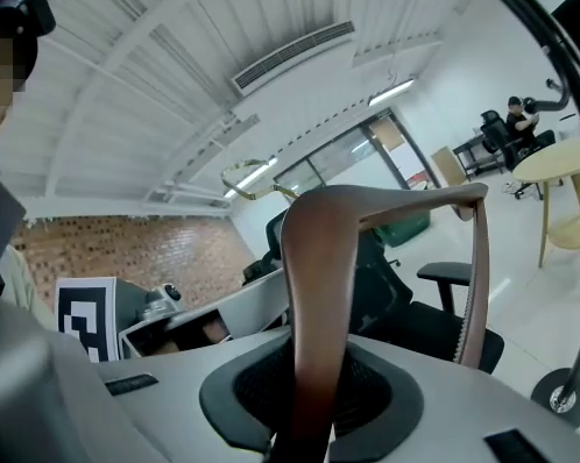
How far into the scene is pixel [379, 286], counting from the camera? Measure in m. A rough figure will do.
0.8 m
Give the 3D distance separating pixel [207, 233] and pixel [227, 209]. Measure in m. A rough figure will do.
1.4 m
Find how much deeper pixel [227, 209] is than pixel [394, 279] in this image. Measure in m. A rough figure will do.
4.2 m
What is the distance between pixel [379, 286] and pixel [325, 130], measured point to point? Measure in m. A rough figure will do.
4.8 m
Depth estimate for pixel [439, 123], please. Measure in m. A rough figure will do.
3.6 m
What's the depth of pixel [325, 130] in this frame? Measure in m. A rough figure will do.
4.5 m
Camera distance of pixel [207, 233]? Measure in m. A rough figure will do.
3.8 m
